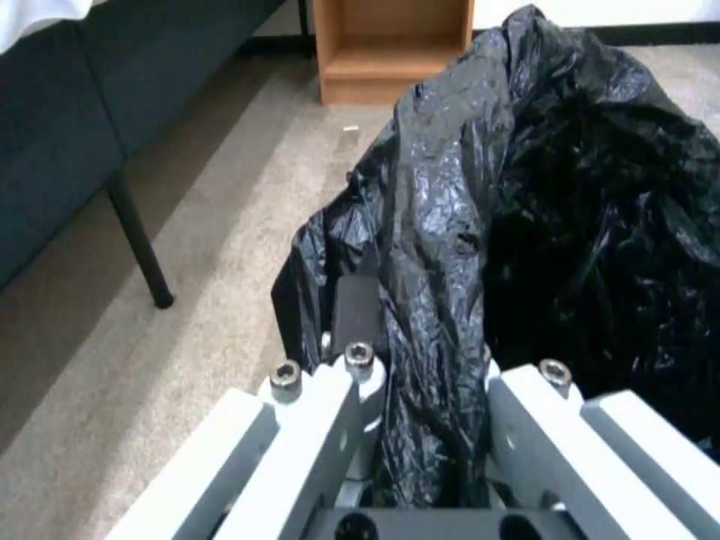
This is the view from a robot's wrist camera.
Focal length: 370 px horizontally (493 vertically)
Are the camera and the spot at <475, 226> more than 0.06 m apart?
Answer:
Yes
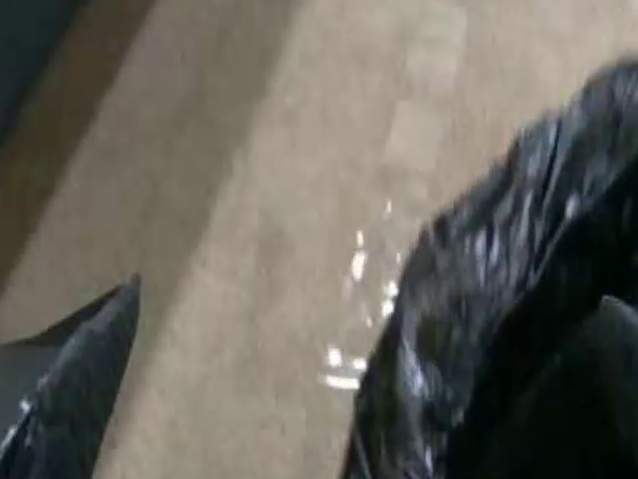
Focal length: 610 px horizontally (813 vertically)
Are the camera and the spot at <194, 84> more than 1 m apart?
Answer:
No
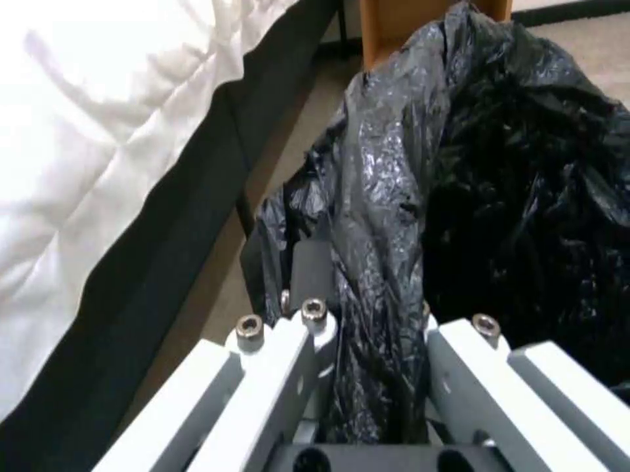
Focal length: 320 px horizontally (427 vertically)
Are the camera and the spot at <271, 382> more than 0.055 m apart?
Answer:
Yes
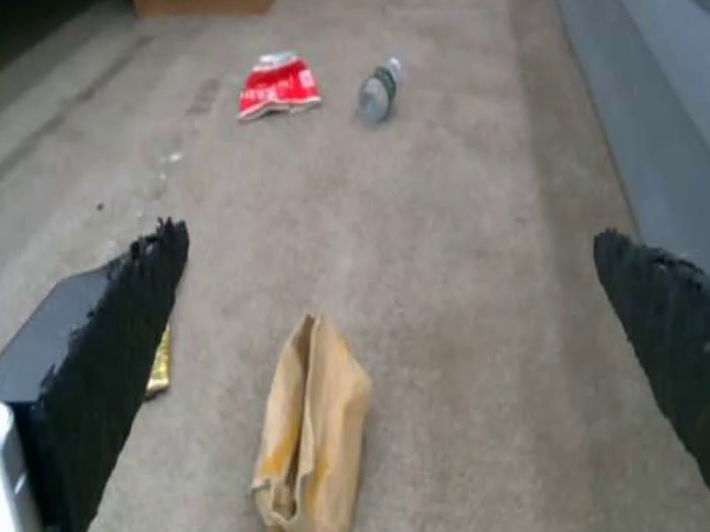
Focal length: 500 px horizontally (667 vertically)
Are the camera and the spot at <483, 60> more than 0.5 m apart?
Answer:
Yes
